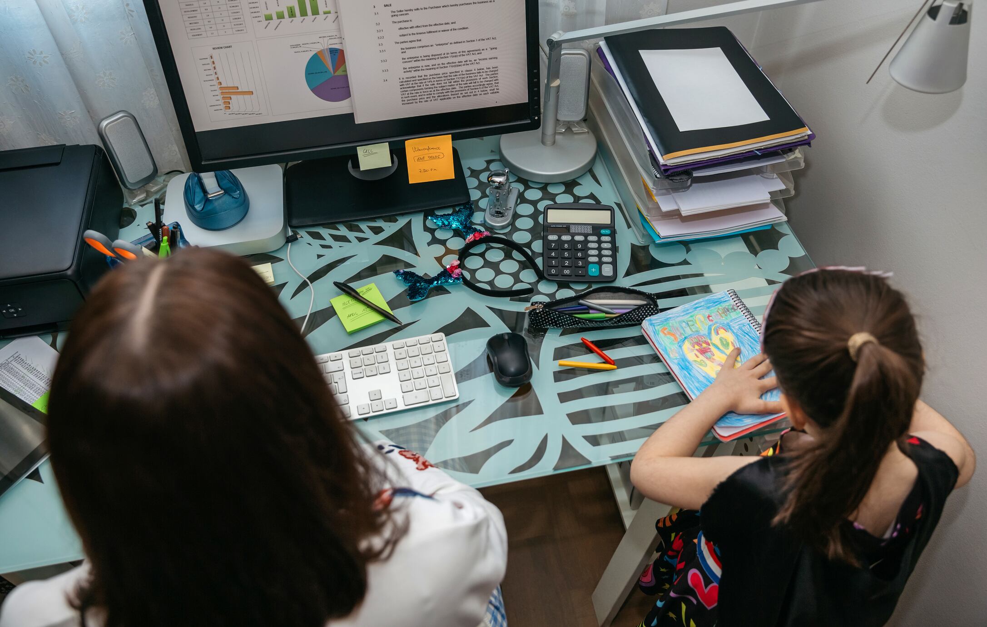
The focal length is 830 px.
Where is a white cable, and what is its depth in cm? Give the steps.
Pixel: (310, 288)
Opposite edges: (291, 242), (304, 334)
Size in pixels = sqrt((304 - 291)**2 + (334 - 242)**2) = 93 px
Actual size ~ 13.3 cm
Distance from the camera = focal length * actual size / size in pixels = 830 * 13.3 / 93 = 118.7 cm
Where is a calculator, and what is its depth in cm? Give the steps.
Pixel: (579, 243)
Opposite edges: (569, 202), (589, 281)
Size in pixels = sqrt((589 - 569)**2 + (281 - 202)**2) = 81 px
Actual size ~ 12.1 cm
Distance from the camera = focal length * actual size / size in pixels = 830 * 12.1 / 81 = 124.0 cm
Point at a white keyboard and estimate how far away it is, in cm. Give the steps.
Pixel: (390, 376)
Opposite edges: (327, 381), (454, 369)
Size in pixels = sqrt((454 - 327)**2 + (381 - 369)**2) = 128 px
Actual size ~ 16.9 cm
Distance from the camera = focal length * actual size / size in pixels = 830 * 16.9 / 128 = 109.6 cm
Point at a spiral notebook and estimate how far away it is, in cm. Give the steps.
Pixel: (708, 350)
Opposite edges: (682, 305), (755, 428)
Size in pixels = sqrt((755 - 682)**2 + (428 - 305)**2) = 143 px
Actual size ~ 19.4 cm
Distance from the camera = focal length * actual size / size in pixels = 830 * 19.4 / 143 = 112.6 cm
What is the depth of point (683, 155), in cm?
115.3
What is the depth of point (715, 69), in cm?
126.3
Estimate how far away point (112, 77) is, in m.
1.215
